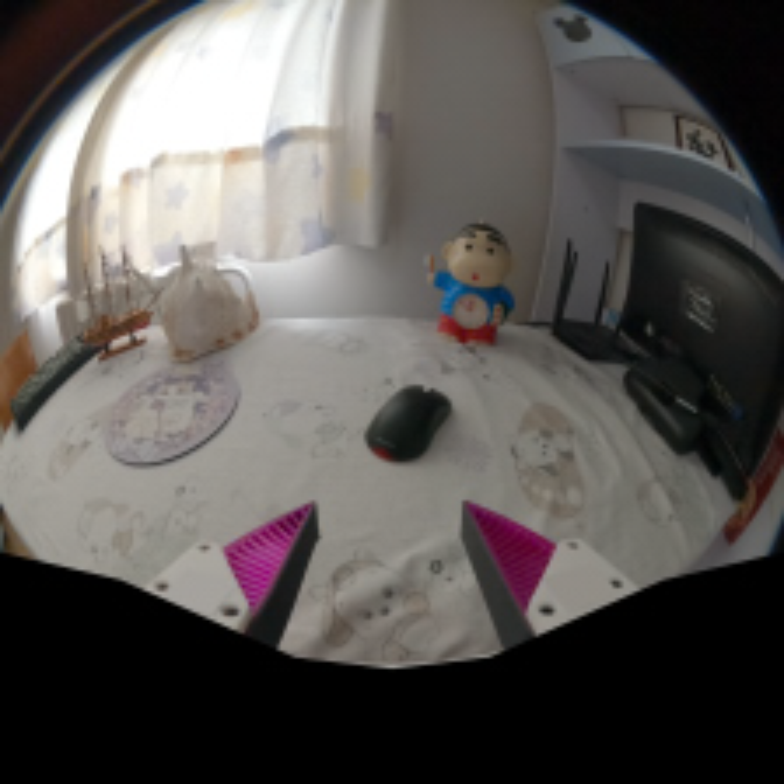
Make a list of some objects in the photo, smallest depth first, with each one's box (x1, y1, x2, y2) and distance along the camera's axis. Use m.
1. round purple mat: [105, 360, 238, 466], 0.320 m
2. black computer mouse: [364, 385, 452, 462], 0.327 m
3. white cloth-covered teapot: [158, 248, 259, 360], 0.413 m
4. cartoon boy figurine: [427, 220, 514, 343], 0.505 m

